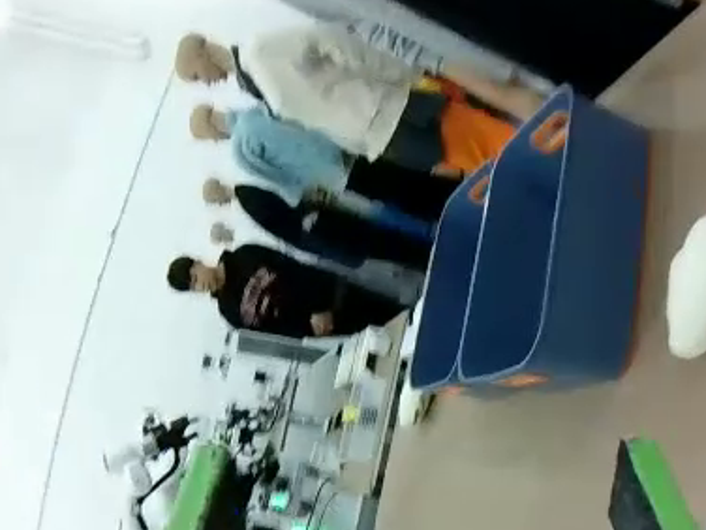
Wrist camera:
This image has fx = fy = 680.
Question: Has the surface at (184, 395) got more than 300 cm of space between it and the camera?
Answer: Yes

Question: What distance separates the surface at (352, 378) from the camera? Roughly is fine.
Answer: Roughly 257 cm

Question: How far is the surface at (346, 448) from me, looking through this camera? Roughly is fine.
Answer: Roughly 243 cm

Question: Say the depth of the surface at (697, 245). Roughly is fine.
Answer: Roughly 44 cm

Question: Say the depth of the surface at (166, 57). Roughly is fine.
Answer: Roughly 500 cm

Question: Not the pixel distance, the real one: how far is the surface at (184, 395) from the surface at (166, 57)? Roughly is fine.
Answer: Roughly 256 cm

